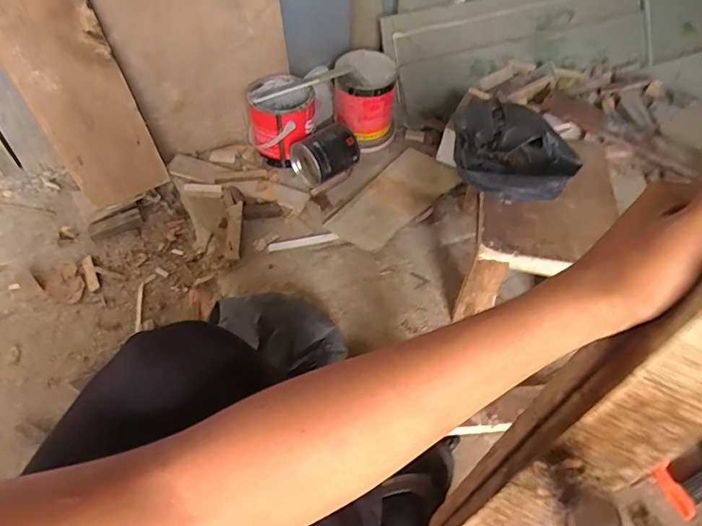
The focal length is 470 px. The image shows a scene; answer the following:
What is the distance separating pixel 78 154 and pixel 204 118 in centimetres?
28.2

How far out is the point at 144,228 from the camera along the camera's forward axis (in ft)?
3.466

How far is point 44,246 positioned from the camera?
1.024m

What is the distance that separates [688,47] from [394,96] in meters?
1.075

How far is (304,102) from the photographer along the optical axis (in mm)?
1067

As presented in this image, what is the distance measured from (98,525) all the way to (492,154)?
764 millimetres

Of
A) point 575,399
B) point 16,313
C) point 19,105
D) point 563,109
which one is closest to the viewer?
point 575,399

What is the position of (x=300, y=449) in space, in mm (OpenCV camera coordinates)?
(-26, 97, 245)

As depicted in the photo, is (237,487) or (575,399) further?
(575,399)

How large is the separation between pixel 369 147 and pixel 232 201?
1.280 ft

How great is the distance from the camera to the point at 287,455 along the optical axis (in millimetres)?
245

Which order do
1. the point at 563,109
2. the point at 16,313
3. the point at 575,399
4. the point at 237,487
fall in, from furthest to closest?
the point at 563,109 > the point at 16,313 > the point at 575,399 > the point at 237,487

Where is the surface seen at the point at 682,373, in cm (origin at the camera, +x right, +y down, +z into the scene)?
(17.5, 5.8, 25.0)

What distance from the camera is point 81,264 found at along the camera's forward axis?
3.208ft

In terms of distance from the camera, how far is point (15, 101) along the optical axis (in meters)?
1.011

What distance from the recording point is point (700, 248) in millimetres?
229

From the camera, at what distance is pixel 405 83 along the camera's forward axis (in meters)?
1.217

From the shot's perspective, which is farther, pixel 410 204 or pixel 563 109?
pixel 563 109

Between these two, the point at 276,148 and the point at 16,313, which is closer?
the point at 16,313

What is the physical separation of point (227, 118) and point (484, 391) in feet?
3.395

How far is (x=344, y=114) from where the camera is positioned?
1.192 meters

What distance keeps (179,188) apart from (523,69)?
0.966 metres

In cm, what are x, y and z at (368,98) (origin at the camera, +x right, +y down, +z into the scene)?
(4.2, -38.6, 111.1)
